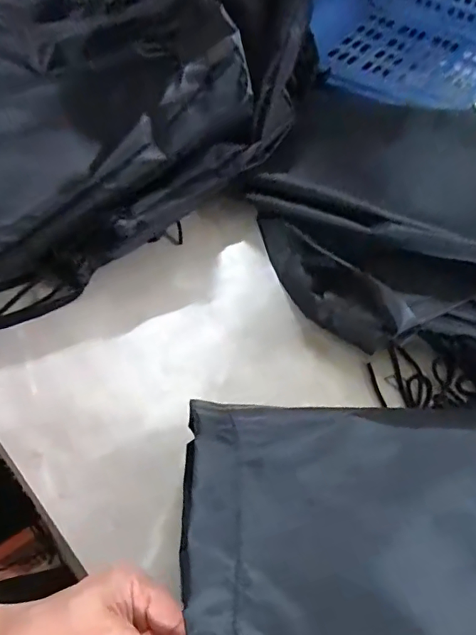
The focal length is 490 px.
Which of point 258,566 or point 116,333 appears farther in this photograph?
point 116,333

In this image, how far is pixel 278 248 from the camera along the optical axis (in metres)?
0.532

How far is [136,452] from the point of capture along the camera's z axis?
14.78 inches

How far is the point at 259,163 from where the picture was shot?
0.598m

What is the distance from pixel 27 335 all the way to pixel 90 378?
0.261 feet

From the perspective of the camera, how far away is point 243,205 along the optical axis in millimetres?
565

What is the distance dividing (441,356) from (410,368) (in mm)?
31

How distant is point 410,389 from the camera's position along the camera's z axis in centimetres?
45.8

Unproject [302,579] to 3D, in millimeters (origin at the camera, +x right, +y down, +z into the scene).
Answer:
(31, 130, 217)

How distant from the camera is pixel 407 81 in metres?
0.801

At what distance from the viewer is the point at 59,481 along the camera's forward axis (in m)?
0.351

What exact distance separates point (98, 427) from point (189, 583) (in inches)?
7.98

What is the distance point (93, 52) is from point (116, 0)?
0.051 metres

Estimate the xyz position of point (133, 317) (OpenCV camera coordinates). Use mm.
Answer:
(-102, 9, 467)

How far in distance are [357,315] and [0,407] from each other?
318 millimetres

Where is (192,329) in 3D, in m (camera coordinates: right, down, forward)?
(-0.045, 0.020, 0.464)

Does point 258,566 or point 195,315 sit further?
point 195,315

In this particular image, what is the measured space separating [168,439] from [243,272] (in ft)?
0.668

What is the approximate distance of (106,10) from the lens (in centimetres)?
57.1

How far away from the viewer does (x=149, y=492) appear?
35.4cm
